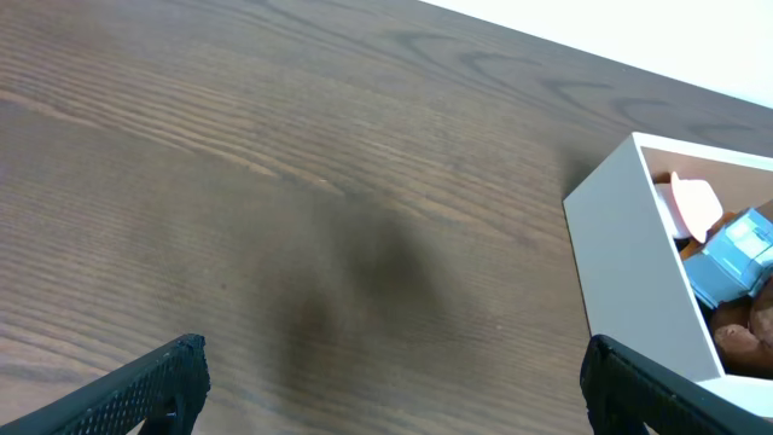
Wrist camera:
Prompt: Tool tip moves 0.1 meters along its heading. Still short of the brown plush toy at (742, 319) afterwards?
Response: yes

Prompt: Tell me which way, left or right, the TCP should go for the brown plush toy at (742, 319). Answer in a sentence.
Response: Aligning the TCP with the brown plush toy at (742, 319) requires a shift to the right.

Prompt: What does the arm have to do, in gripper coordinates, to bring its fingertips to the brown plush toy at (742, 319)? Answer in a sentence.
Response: The fingertips will meet the brown plush toy at (742, 319) after a gripper-frame move of 0.272 meters to the right, 0.129 meters down and 0.164 meters forward.

